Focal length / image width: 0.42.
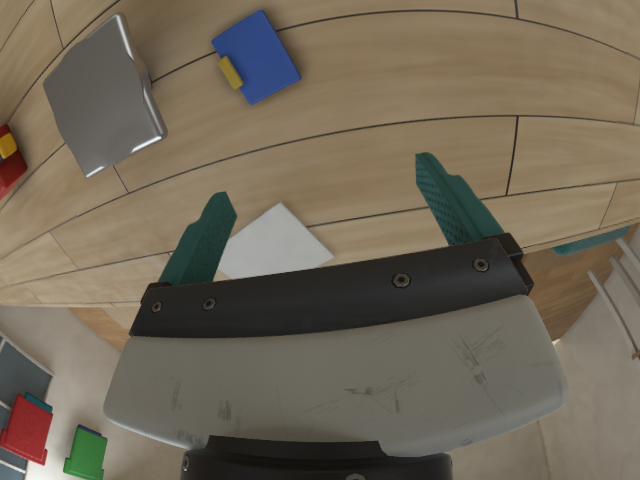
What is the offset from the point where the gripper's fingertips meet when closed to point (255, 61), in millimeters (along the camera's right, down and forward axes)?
(-51, -110, 25)

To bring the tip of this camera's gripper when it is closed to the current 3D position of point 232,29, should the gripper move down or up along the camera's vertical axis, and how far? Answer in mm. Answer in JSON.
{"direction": "up", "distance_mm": 133}

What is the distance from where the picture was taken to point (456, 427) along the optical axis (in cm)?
3.2

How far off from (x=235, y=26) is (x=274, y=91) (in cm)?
6.6

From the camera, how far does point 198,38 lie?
161 millimetres

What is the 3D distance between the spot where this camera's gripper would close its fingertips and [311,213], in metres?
0.134

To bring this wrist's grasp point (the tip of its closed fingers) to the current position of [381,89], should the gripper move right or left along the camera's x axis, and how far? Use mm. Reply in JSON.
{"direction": "right", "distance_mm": 52}

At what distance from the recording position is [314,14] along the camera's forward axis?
15.5cm

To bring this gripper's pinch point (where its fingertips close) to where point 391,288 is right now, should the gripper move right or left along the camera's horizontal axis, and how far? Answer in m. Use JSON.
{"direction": "right", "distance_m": 0.016}

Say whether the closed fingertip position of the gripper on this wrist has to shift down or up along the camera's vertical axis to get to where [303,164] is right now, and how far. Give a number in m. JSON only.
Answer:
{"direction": "up", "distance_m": 0.040}

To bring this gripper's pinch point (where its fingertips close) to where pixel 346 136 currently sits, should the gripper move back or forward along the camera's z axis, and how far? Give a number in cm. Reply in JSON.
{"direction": "forward", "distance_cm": 7.7}

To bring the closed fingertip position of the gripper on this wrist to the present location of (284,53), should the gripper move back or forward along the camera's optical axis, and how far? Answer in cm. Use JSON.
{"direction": "forward", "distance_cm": 2.1}

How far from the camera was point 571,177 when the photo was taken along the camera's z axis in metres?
0.233

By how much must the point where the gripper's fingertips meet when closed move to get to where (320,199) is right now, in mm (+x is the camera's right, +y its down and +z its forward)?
(1, -10, 122)

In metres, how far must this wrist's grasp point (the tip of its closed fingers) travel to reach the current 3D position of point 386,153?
0.118

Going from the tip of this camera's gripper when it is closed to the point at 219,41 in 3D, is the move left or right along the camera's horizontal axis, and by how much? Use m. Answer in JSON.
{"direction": "left", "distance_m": 0.080}

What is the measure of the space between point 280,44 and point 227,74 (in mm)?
49

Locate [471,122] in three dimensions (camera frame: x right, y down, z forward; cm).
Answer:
(14.5, -11.2, 20.9)

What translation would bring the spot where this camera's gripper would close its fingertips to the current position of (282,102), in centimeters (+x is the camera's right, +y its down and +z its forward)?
(-3.2, -8.6, 5.6)

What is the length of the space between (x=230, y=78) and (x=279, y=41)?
1.95 inches
